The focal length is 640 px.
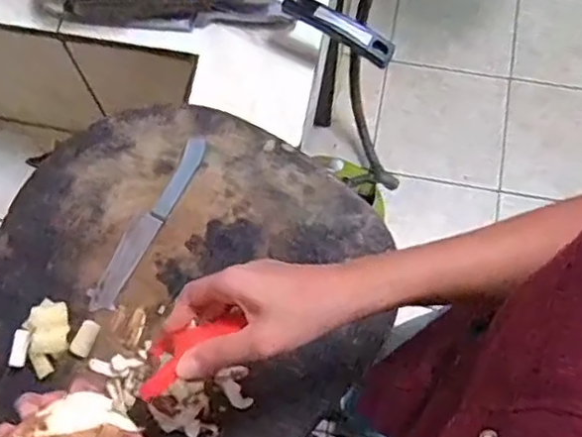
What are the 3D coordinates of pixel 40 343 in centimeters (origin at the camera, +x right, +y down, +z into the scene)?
(-21.4, 10.6, 53.6)

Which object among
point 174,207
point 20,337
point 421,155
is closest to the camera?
point 20,337

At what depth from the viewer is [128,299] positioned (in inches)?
22.33

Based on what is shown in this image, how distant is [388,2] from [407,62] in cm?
18.2

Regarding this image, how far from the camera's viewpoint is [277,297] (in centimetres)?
40.2

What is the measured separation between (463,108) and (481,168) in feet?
0.50

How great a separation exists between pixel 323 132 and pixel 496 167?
39.8 cm

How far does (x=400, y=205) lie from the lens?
147.7cm

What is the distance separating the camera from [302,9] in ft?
2.18

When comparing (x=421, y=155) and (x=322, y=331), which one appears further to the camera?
(x=421, y=155)

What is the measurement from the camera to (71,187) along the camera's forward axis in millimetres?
599

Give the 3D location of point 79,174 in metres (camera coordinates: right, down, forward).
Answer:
(-0.202, -0.042, 0.603)

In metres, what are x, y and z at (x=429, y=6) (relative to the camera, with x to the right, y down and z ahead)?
(0.343, -0.526, 1.611)

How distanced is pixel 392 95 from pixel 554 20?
474mm

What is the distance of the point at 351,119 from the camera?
1.46m

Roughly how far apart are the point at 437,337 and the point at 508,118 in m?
1.14

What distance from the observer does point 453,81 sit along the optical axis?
60.79 inches

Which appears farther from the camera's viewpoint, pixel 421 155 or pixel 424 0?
pixel 424 0

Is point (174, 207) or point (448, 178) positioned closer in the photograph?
point (174, 207)

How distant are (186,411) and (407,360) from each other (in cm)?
18.6

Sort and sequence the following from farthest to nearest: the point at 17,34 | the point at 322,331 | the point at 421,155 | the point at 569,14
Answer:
the point at 569,14, the point at 421,155, the point at 17,34, the point at 322,331

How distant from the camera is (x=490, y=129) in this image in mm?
1496

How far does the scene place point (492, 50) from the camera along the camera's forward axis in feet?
5.19
